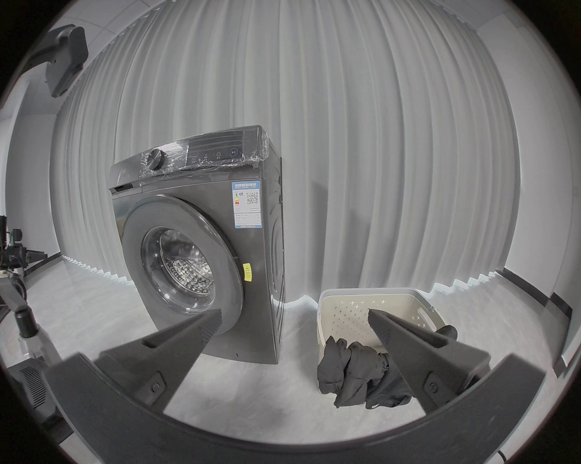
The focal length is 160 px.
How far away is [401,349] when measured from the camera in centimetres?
6.1

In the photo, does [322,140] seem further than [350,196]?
No

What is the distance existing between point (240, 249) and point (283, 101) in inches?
27.70

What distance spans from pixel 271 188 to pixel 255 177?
3.85 inches

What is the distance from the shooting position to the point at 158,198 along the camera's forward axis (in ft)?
1.126

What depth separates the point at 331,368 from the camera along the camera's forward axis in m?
0.268

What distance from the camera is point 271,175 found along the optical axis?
1.451ft

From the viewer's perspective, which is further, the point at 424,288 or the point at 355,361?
the point at 424,288

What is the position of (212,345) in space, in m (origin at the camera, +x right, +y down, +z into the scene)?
(-0.319, 0.469, 0.518)

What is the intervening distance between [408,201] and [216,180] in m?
0.884

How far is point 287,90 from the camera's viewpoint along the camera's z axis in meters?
0.600

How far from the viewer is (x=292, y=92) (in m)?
0.615

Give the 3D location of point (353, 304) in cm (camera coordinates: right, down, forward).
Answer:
(23.5, 27.2, 53.0)

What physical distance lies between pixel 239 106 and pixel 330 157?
0.570 meters

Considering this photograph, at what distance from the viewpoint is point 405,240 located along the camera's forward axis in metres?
0.806

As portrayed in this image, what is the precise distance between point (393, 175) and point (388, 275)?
0.569 metres

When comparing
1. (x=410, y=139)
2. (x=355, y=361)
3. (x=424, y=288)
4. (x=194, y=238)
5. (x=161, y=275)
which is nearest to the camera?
(x=355, y=361)

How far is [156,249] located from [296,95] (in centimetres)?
92.5

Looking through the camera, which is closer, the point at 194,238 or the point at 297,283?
the point at 194,238

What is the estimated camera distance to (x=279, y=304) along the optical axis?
608mm

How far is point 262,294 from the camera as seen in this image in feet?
1.397

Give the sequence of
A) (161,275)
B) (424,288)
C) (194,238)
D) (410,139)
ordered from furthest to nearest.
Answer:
(424,288) → (410,139) → (161,275) → (194,238)

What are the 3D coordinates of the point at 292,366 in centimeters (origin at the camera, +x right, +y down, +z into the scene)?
(0.8, 57.5, 54.1)
